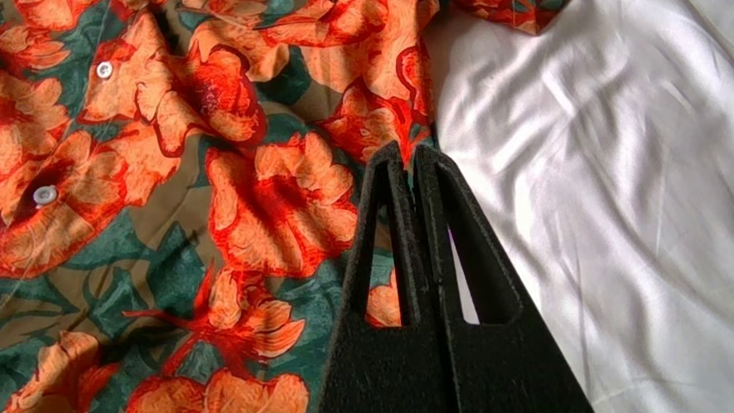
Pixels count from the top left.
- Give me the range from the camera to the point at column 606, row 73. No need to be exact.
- Depth: 361mm.
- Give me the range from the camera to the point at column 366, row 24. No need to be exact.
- Depth: 372mm.
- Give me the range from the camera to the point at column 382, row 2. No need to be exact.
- Depth: 382mm.
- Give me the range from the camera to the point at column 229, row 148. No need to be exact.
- Depth: 329mm.
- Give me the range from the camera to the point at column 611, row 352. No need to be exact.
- Depth: 270mm.
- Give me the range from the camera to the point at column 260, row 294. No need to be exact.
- Depth: 292mm.
